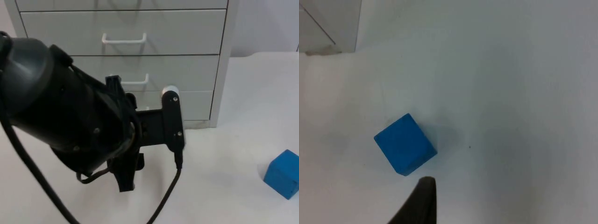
Estimate how far from the lens the point at column 319, row 63 is. Answer in metres. Use a full sentence.
Answer:
The photo places the point at column 319, row 63 at a depth of 0.406 meters.
Along the viewing direction, how far away is the blue block near column 406, row 143, in metres? Use a full sentence.
Answer:
The blue block near column 406, row 143 sits 0.313 meters from the camera.
The point at column 379, row 27 is it farther from camera than the point at column 484, row 134? (yes/no)
Answer:
Yes.
Can you tell me whether the point at column 316, row 10 or the point at column 336, row 98 is closer to the camera? Use a full sentence.
Answer:
Looking at the point at column 316, row 10 and the point at column 336, row 98, what sits nearer the lens is the point at column 316, row 10.
